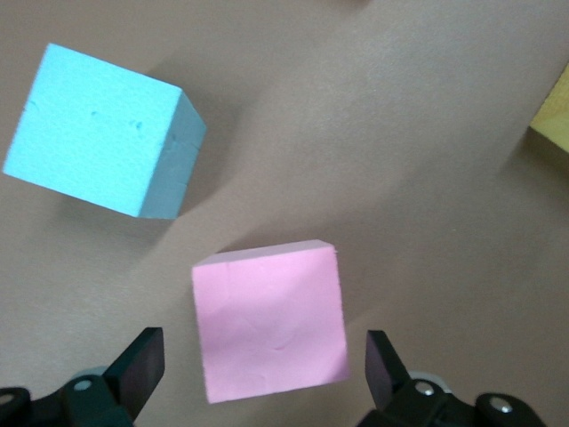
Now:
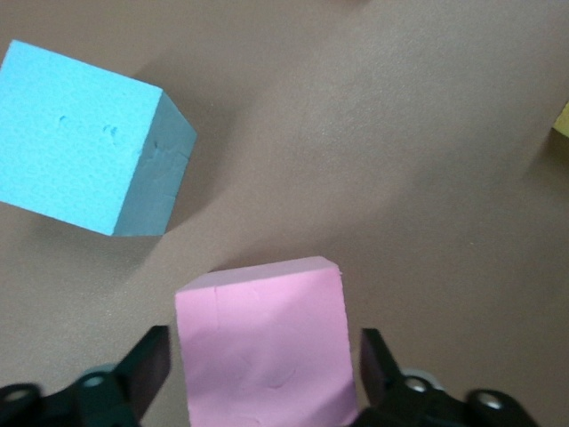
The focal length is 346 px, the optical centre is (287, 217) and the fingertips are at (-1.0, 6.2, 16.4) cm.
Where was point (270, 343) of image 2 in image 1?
[273, 311]
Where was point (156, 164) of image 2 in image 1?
[173, 154]
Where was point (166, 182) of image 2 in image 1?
[180, 171]
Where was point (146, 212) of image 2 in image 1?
[164, 197]
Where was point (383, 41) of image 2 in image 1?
[378, 44]
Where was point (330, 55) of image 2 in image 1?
[328, 56]
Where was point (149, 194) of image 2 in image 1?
[167, 181]
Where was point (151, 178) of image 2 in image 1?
[169, 167]
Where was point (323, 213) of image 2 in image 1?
[320, 201]
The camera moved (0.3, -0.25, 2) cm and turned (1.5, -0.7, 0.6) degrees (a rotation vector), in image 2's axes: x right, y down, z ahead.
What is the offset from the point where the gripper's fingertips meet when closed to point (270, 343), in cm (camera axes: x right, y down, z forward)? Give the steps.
Same point in image 1: (273, 311)
Lens distortion: small
Without the rotation = (273, 311) rotated by (-1.5, 0.7, -0.6) degrees = (278, 321)
Shift in y = 321 - 343 = -22 px
Pixels from centre = 321 - 217 = 104 px
Depth = (focal length * move down - pixels from centre * move ahead) / shift = (346 * (-0.25) - 104 * 2) / (-22) = (-86.5 - 208) / (-22) = -294.5 / (-22) = 13.4 cm
Right of the camera = (x - centre x) * depth / focal length = (270 - 287) * 13.4 / 346 = -0.7 cm
Down from the camera = (y - centre y) * depth / focal length = (343 - 217) * 13.4 / 346 = 4.9 cm
Offset = (right, down, depth) - fingertips = (-0.7, 4.9, 13.4) - (-1.0, 6.2, 16.4) = (0.3, -1.3, -3.0) cm
Between the fingers? maybe
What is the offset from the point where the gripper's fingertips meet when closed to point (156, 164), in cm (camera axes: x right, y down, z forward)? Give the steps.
Same point in image 1: (173, 154)
Lens distortion: small
Without the rotation = (173, 154) rotated by (-1.5, 0.7, -0.6) degrees = (178, 165)
Shift in x = 178 - 156 = 22 px
Pixels from centre = 178 - 287 = -109 px
Depth = (focal length * move right - pixels from centre * move ahead) / shift = (346 * 0.3 - (-109) * 2) / 22 = (103.8 - (-218)) / 22 = 321.8 / 22 = 14.6 cm
Right of the camera = (x - centre x) * depth / focal length = (156 - 287) * 14.6 / 346 = -5.5 cm
Down from the camera = (y - centre y) * depth / focal length = (164 - 217) * 14.6 / 346 = -2.2 cm
Offset = (right, down, depth) - fingertips = (-5.5, -2.2, 14.6) - (-1.0, 6.2, 16.4) = (-4.5, -8.4, -1.8) cm
Between the fingers? no
